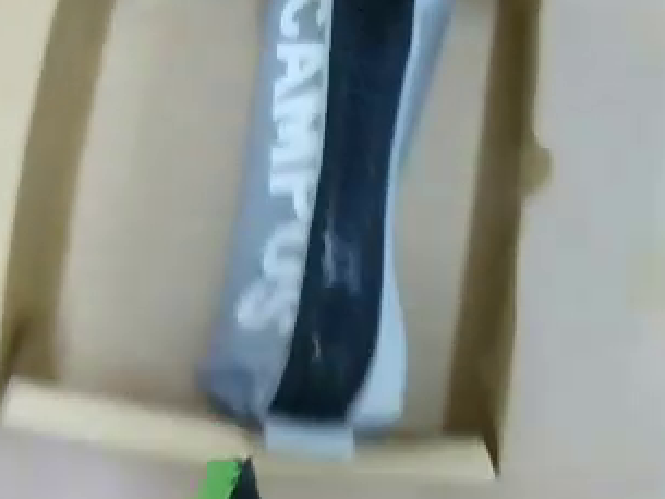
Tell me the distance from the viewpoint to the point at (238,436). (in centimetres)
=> That's 27 cm.
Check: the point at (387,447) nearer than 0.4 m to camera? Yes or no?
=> yes
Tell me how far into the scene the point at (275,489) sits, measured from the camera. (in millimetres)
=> 350 mm.
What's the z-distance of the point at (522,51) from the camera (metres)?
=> I'd estimate 0.32 m.
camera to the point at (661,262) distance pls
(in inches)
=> About 15 in from the camera.
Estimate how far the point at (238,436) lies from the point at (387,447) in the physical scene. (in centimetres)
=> Roughly 5 cm in a straight line.
